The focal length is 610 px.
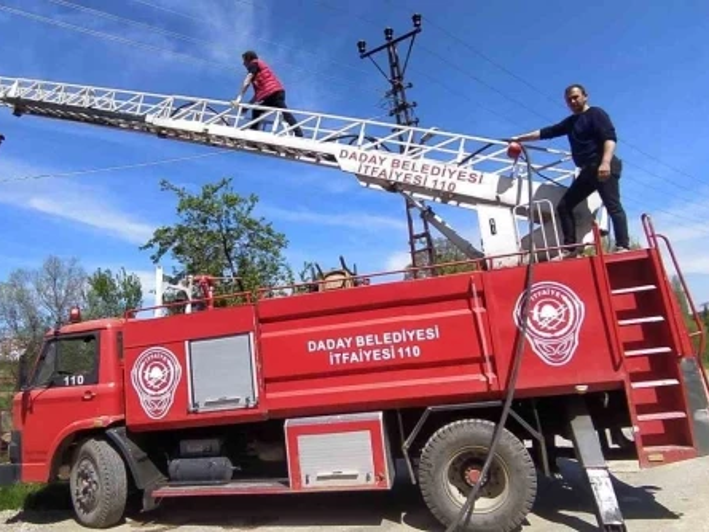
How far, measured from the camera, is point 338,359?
633 cm

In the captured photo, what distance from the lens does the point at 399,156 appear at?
8.20m

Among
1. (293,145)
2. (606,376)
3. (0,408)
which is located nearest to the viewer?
(606,376)

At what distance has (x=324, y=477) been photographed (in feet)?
20.4

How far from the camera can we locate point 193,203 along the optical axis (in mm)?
19836

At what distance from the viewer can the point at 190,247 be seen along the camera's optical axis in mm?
19766

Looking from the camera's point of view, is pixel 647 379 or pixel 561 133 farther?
pixel 561 133

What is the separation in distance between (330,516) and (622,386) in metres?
3.31

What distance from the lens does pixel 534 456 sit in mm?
6156

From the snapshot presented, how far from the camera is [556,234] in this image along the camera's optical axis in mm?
6953

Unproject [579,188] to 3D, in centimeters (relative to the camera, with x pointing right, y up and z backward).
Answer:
(236, 82, -672)

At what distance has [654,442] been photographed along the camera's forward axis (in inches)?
226

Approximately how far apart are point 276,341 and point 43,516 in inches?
171

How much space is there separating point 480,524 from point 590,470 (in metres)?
1.10

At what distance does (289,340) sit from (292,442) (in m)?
1.06

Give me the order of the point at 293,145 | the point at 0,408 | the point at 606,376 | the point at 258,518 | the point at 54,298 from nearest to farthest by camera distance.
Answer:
1. the point at 606,376
2. the point at 258,518
3. the point at 293,145
4. the point at 0,408
5. the point at 54,298

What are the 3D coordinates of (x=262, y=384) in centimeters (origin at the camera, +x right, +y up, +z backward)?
(-100, -128, -656)

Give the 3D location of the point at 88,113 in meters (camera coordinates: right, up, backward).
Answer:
(-5.30, 3.03, -11.81)

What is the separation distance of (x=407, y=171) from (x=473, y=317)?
8.99ft

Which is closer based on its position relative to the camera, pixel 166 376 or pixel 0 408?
pixel 166 376

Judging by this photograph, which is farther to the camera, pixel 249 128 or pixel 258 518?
pixel 249 128

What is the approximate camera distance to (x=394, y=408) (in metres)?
6.20

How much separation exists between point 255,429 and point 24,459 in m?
3.07
